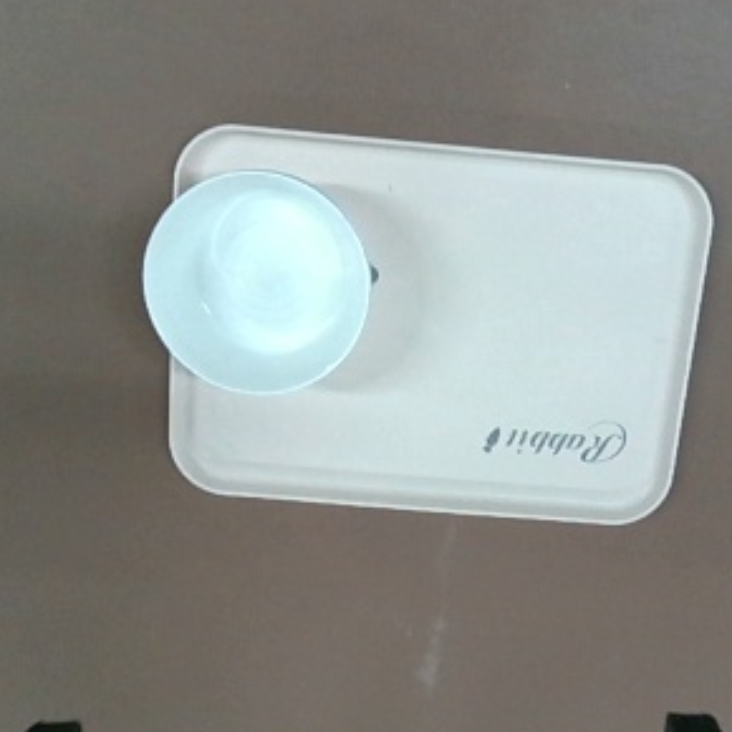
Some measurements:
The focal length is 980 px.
To get the white bowl-like cup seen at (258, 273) over to the white tray seen at (511, 382), would it have to go right or left in the image?
Answer: Right.
Robot gripper fingers open to 19 cm: is the white bowl-like cup too wide to fit between them?
Answer: No.
